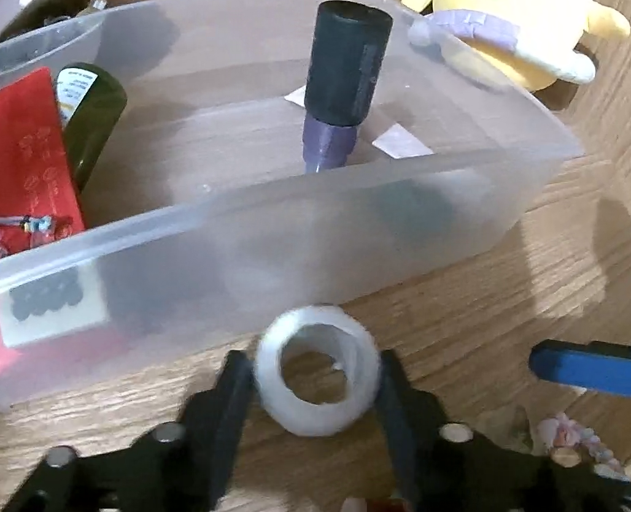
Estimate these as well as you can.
depth of the yellow chick plush seen at (x=517, y=18)
I need it in cm. Round it. Digits only.
Answer: 22
How far from the camera would you say the dark-capped bottle seen at (x=345, y=61) is? I need it in cm. Round it. Digits only.
Answer: 11
what is distance of the dark green bottle seen at (x=92, y=114) to the camera
I need it in cm. Round it. Digits only.
Answer: 14
how far away is the spot at pixel (x=250, y=191) from the camera in this shot
I need it in cm. Round it. Digits only.
Answer: 7
Who is nearer to the camera, the spot at pixel (x=197, y=164) or the spot at pixel (x=369, y=240)?
Answer: spot at pixel (x=369, y=240)
depth check: the spot at pixel (x=171, y=401) beyond the spot at pixel (x=192, y=154)?
Answer: no
What's the 3D distance the dark green bottle seen at (x=92, y=114) to the dark-capped bottle seen at (x=345, y=61)? I need it in cm. Round it. Digits only.
Answer: 11
Which is further into the scene, the spot at pixel (x=567, y=72) or the red packet seen at (x=13, y=165)?
Answer: spot at pixel (x=567, y=72)
